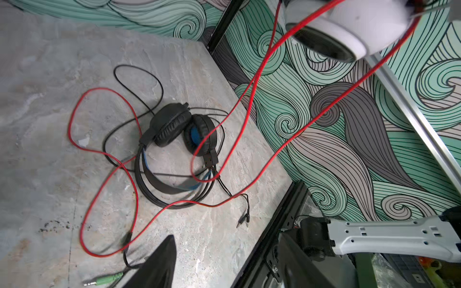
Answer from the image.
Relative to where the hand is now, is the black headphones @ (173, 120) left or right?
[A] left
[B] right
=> A
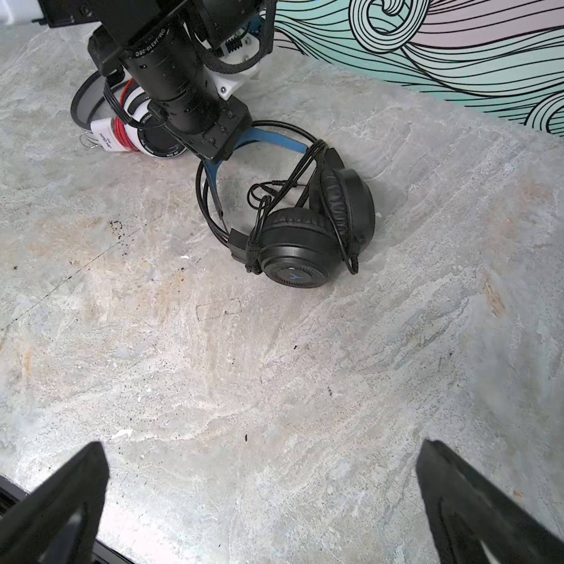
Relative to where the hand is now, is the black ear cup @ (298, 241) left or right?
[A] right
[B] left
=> A
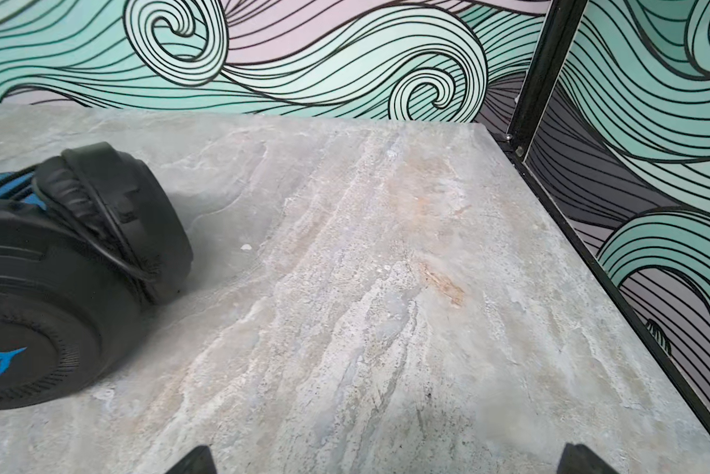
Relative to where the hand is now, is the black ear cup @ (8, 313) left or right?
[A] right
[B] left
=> B
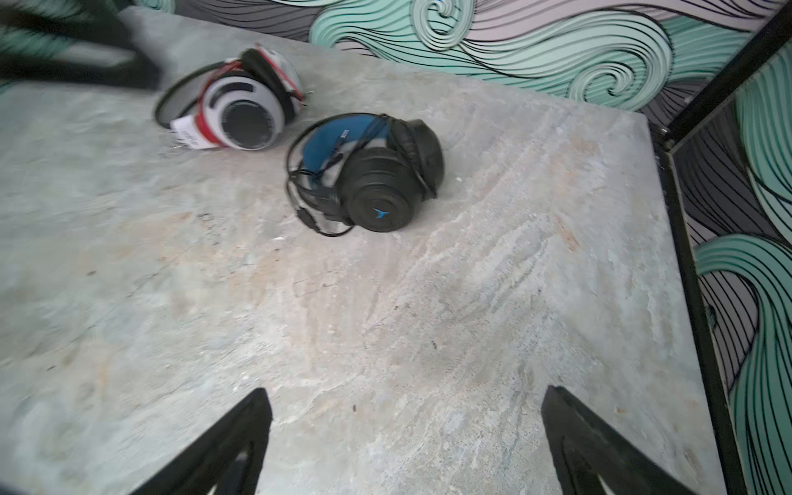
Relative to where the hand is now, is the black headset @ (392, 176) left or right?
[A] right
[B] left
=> B
